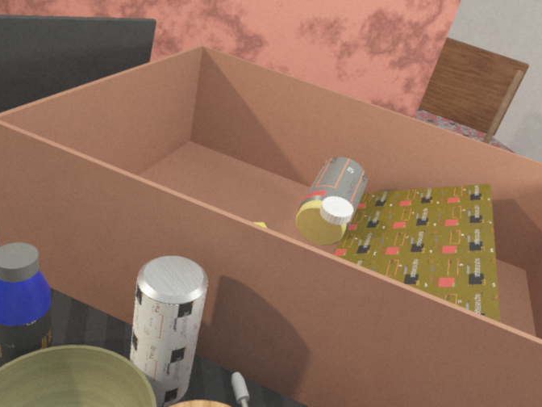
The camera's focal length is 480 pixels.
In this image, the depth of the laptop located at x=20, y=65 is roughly 65.6cm.
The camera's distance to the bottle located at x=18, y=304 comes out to 37.1cm.
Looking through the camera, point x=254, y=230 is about 38.7cm away.
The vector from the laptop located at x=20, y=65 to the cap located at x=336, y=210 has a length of 46.0cm.
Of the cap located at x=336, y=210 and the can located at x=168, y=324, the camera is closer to the can.
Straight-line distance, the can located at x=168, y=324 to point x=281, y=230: 33.5cm.
